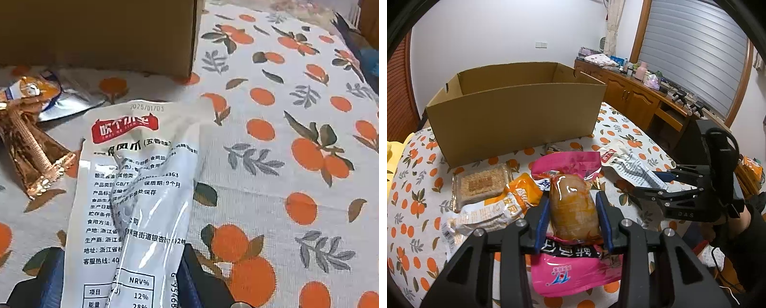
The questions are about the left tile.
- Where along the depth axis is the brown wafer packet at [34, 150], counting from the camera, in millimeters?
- 154mm
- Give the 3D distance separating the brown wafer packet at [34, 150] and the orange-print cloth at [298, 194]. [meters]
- 0.155m
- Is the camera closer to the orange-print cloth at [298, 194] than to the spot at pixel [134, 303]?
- no
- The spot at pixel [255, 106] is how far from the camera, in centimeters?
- 21.9cm
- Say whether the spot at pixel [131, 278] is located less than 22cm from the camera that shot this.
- yes
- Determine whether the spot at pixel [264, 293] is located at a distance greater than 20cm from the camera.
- no
